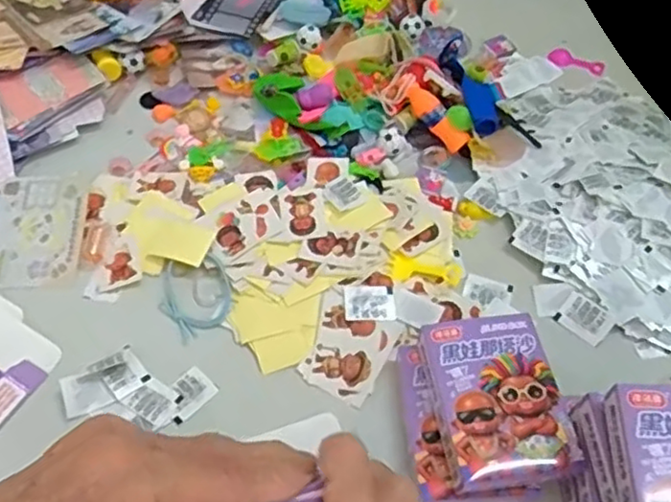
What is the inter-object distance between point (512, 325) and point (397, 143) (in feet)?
0.60

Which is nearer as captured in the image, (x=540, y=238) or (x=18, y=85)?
(x=540, y=238)

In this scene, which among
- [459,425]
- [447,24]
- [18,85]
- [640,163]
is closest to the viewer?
[459,425]

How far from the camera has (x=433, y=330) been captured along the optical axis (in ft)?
1.23

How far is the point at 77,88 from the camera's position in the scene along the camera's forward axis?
52.6 centimetres

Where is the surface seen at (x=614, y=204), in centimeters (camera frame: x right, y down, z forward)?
(19.1, -3.2, 44.9)

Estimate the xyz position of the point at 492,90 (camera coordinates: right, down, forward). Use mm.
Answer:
(125, -128, 524)

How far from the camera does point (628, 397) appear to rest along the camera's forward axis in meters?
0.31

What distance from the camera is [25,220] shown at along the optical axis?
1.526ft

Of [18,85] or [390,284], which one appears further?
[18,85]

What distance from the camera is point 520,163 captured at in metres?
0.49

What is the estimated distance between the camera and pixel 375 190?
0.48 m

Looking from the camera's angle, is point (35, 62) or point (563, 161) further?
point (35, 62)

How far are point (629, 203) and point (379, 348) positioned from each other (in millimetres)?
200

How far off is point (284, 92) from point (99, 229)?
17.8 cm

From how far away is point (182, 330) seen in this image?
0.42 meters

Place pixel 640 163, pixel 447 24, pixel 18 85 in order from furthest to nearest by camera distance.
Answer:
1. pixel 447 24
2. pixel 18 85
3. pixel 640 163

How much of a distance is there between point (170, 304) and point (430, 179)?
0.21 m

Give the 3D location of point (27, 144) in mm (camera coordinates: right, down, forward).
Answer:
(-235, -82, 501)

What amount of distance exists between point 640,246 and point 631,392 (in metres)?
0.16

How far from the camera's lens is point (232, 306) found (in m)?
0.43

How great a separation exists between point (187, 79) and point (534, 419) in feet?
1.28

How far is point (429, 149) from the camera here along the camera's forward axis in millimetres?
514
